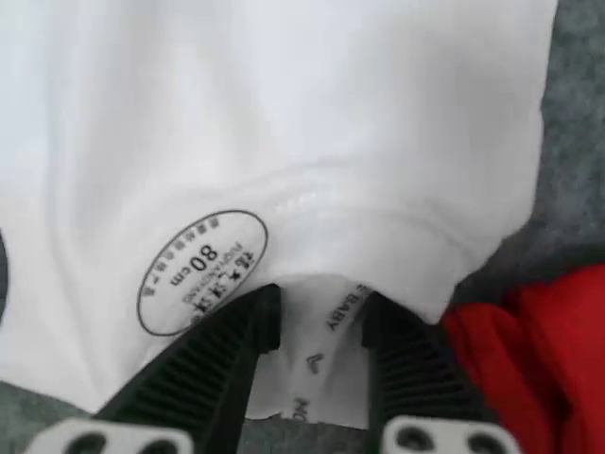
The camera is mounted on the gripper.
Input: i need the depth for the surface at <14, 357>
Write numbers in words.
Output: four inches
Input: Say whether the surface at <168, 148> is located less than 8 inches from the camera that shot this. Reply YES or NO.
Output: YES
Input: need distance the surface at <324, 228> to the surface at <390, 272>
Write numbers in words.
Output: one inch
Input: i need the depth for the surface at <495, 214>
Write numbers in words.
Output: six inches
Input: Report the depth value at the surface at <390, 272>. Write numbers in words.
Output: five inches
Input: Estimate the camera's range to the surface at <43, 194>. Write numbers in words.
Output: five inches
